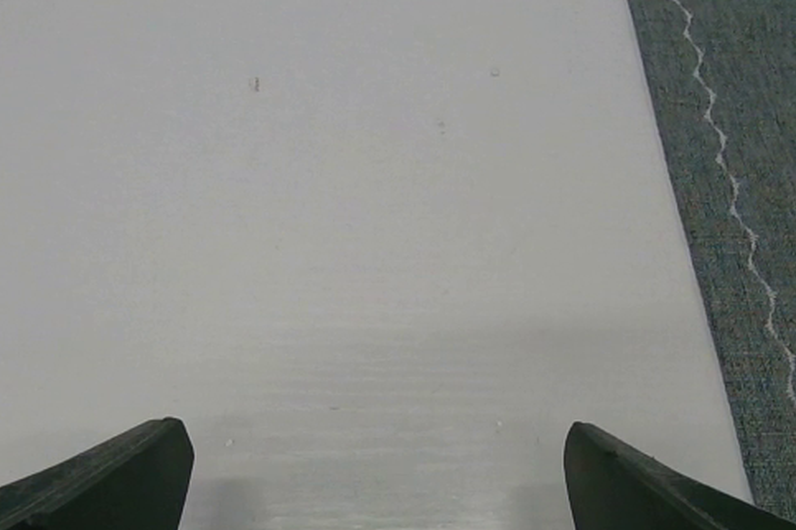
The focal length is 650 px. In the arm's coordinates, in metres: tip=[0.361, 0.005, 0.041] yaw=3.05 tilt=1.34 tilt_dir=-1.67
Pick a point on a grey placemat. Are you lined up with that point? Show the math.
Grey placemat: pixel (780, 58)
Going straight down, the gripper lands at: (377, 472)
Gap right in the picture ≈ 0.157 m
Gap up in the picture ≈ 0.169 m
Picture right, in the arm's axes = (cos(yaw), sin(yaw)) = (cos(3.05), sin(3.05)) = (-0.996, 0.091)
Picture up, in the arm's axes = (-sin(yaw), cos(yaw)) = (-0.091, -0.996)
Move = gap right · picture right + gap up · picture up = 0.157 · (-0.996, 0.091) + 0.169 · (-0.091, -0.996) = (-0.172, -0.154) m
New position = tip + move = (0.361, 0.005) + (-0.172, -0.154) = (0.189, -0.149) m
Length of the move = √((-0.172)² + (-0.154)²) = 0.231 m
Lined up (within 0.02 m)? 0.231 ≥ 0.02, so no
